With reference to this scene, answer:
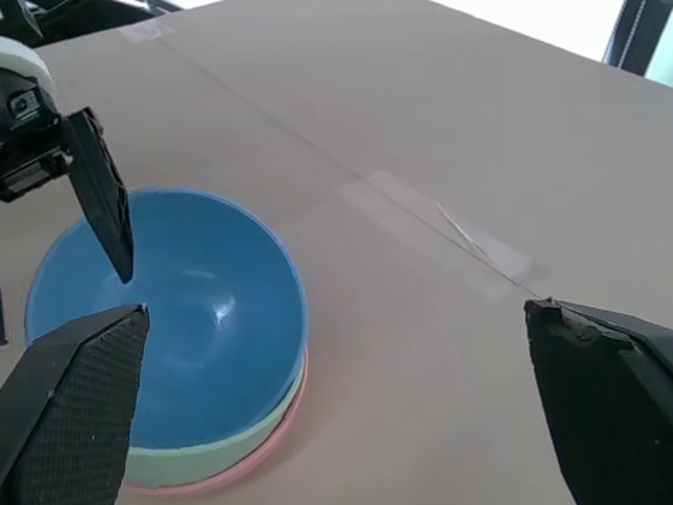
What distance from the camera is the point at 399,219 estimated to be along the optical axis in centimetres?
45.8

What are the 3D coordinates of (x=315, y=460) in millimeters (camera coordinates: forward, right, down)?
(302, -12, 114)

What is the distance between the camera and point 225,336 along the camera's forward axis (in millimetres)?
301

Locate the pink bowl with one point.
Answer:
(244,463)

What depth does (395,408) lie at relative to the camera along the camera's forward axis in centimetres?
33.0

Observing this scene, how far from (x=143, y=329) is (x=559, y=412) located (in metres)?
0.072

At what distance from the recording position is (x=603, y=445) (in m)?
0.079

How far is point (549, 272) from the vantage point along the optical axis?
1.381 ft

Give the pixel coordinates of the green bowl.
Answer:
(206,460)

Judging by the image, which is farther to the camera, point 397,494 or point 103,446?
point 397,494

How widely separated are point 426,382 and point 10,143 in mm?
260

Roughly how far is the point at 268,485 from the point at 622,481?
0.802ft

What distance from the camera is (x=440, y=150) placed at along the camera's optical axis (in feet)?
1.754

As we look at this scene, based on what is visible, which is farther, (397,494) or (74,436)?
(397,494)

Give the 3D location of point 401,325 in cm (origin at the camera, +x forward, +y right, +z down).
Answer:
(37.8, 4.3, 4.9)

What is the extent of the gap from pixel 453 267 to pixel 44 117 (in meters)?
0.297

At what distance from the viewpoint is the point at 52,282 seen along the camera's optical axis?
255 millimetres

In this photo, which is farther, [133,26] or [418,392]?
[133,26]

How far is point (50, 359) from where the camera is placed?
2.78 inches
